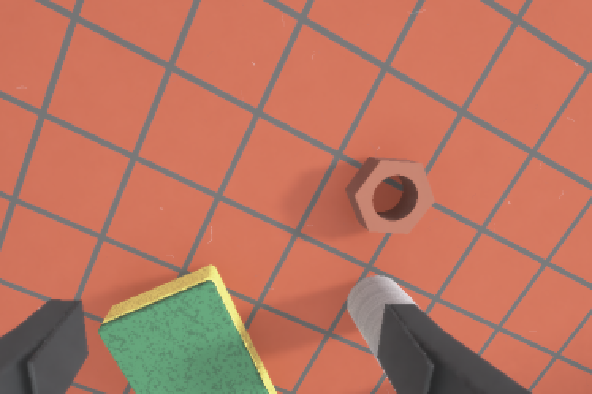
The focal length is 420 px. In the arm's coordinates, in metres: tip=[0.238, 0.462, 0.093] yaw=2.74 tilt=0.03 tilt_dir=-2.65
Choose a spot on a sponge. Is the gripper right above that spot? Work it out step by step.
Sponge: pixel (193, 366)
Where the gripper would land: (233, 232)
Gap right in the image ≈ -0.022 m
Gap up in the image ≈ -0.072 m
Image right, in the arm's axes = (cos(yaw), sin(yaw)) = (cos(2.74), sin(2.74)) = (-0.920, 0.391)
Image up, in the arm's axes = (-sin(yaw), cos(yaw)) = (-0.391, -0.920)
Move = gap right × image right + gap up × image up = -0.022 × (-0.920, 0.391) + (-0.072) × (-0.391, -0.920) = (0.048, 0.058) m
Target = tip + move = (0.238, 0.462) + (0.048, 0.058) = (0.286, 0.520) m
Length of the move = √(0.048² + 0.058²) = 0.075 m
Lined up (within 0.02 m)? 0.075 ≥ 0.02, so no
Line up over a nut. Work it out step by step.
Nut: pixel (407, 203)
Where the gripper would land: (233, 232)
Gap right in the image ≈ 0.098 m
Gap up in the image ≈ 0.021 m
Image right, in the arm's axes = (cos(yaw), sin(yaw)) = (cos(2.74), sin(2.74)) = (-0.920, 0.391)
Image up, in the arm's axes = (-sin(yaw), cos(yaw)) = (-0.391, -0.920)
Move = gap right × image right + gap up × image up = 0.098 × (-0.920, 0.391) + 0.021 × (-0.391, -0.920) = (-0.098, 0.019) m
Target = tip + move = (0.238, 0.462) + (-0.098, 0.019) = (0.140, 0.481) m
Length of the move = √((-0.098)² + 0.019²) = 0.100 m
Lined up before the move (within 0.02 m)? 0.100 ≥ 0.02, so no
